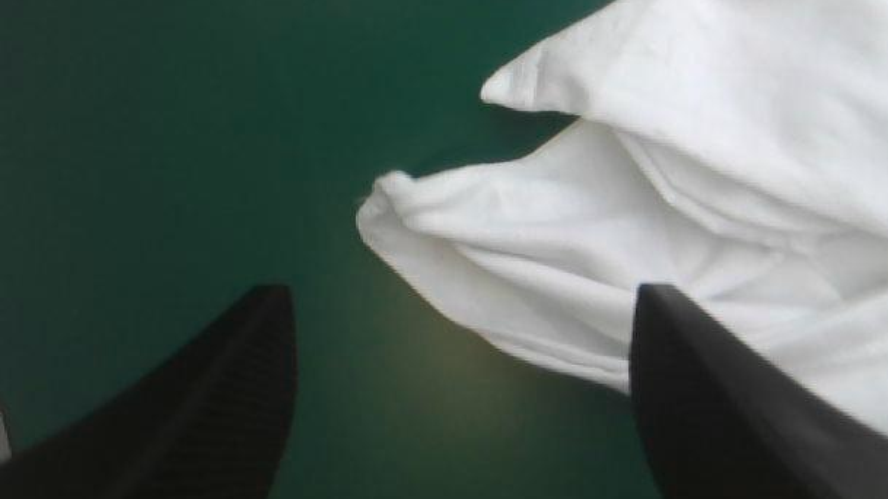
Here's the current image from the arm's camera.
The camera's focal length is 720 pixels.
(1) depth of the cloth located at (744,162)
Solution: ~7.8 inches
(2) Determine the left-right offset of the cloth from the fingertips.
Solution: right: 3.0 inches
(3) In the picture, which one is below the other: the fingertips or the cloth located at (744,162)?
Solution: the fingertips
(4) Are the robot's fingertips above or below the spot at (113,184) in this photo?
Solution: below
